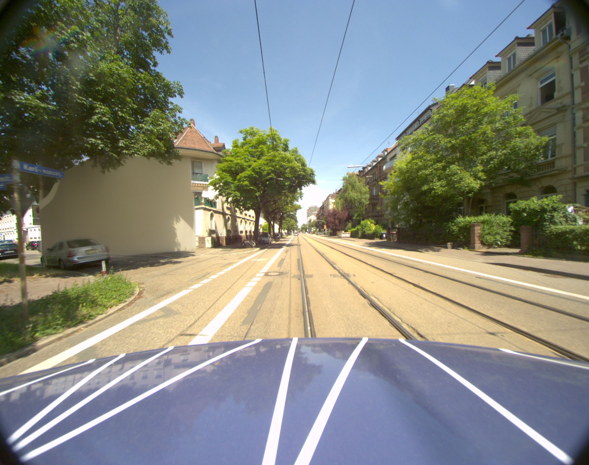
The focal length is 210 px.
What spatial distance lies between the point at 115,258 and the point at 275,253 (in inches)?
509

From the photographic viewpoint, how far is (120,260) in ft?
48.8

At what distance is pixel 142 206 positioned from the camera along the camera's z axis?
24597mm

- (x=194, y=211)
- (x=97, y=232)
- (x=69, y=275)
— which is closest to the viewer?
(x=69, y=275)

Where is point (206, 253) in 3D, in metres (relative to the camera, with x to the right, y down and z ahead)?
(-7.42, 1.54, 17.16)

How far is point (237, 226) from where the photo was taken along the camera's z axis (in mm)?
30527

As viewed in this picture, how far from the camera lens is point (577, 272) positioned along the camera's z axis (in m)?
6.56

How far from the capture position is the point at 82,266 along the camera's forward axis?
10517 millimetres

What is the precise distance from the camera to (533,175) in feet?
48.2

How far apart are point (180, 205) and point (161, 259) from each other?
848 cm

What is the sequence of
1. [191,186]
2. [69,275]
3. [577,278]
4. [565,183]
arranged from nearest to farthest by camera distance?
[577,278] < [69,275] < [565,183] < [191,186]

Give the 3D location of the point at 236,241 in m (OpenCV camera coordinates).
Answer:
(-8.47, 0.96, 29.64)

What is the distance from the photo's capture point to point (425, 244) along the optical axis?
16.9m

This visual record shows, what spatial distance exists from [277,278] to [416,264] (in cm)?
602

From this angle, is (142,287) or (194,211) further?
(194,211)

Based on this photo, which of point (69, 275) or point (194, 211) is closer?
point (69, 275)

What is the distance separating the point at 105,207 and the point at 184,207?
669 inches

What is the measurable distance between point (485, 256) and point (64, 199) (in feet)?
64.5

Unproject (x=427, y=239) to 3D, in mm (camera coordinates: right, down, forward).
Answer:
(11513, 431, 18012)

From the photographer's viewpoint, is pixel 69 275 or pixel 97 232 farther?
pixel 97 232

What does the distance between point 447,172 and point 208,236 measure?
20.5 m

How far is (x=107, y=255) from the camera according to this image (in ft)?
37.7

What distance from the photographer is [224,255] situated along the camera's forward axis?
1585 cm
